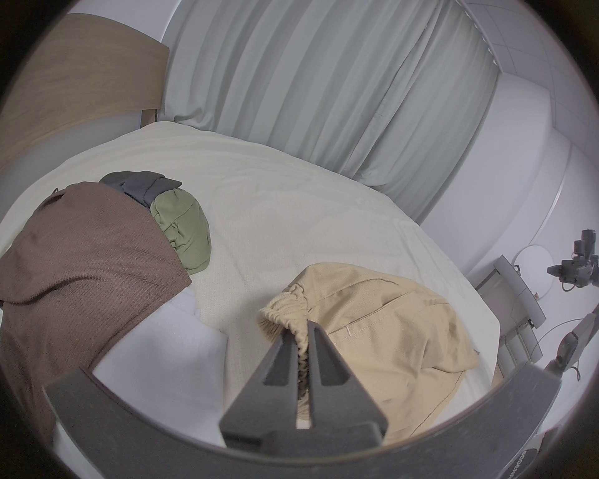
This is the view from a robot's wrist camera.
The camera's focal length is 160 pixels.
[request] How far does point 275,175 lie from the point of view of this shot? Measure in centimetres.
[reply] 54.8
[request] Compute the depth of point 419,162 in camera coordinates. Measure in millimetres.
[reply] 1246
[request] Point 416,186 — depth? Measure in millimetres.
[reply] 1439
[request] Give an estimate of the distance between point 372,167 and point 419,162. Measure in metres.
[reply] 0.545
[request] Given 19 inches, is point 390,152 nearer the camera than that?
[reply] No.
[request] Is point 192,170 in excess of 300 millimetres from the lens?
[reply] Yes.
